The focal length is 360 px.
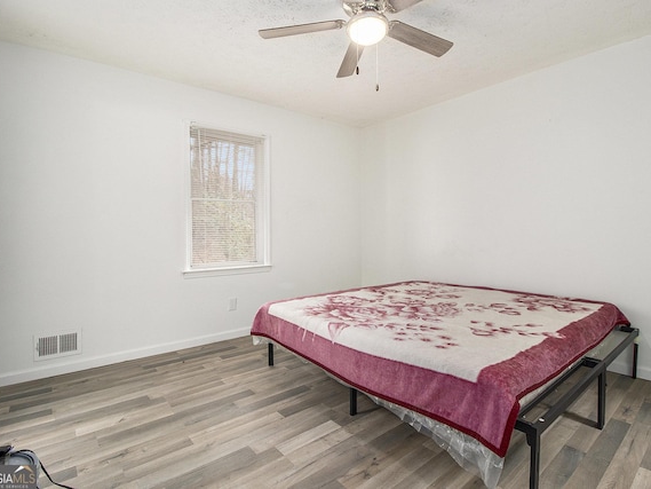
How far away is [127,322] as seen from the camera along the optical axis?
3.12 m

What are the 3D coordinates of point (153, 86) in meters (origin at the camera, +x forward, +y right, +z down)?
(3.22, -1.51, -1.39)

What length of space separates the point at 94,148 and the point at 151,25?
1104mm

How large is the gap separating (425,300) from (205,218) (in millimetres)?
2207

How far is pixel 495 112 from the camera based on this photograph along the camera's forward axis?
342 centimetres

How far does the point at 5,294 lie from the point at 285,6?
277 centimetres

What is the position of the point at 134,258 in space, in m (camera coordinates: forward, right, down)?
(3.15, -1.64, 0.12)

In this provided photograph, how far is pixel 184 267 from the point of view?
3416 mm

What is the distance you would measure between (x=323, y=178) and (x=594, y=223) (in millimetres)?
2755

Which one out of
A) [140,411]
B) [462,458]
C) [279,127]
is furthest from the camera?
[279,127]

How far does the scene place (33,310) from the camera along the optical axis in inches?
108

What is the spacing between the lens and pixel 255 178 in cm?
394

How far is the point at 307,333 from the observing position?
230cm

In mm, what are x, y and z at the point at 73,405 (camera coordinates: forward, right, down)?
(2334, -1601, 1026)

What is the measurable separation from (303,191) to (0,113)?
2.64 metres

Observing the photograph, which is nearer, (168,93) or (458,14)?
(458,14)

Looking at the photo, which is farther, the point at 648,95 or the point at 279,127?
the point at 279,127

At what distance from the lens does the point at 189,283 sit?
345 cm

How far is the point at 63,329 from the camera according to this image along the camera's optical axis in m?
2.85

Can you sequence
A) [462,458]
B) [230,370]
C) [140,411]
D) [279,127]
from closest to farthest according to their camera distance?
[462,458] → [140,411] → [230,370] → [279,127]

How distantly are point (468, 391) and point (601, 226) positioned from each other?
218cm

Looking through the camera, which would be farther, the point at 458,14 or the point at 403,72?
the point at 403,72

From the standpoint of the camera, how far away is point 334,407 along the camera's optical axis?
227 cm
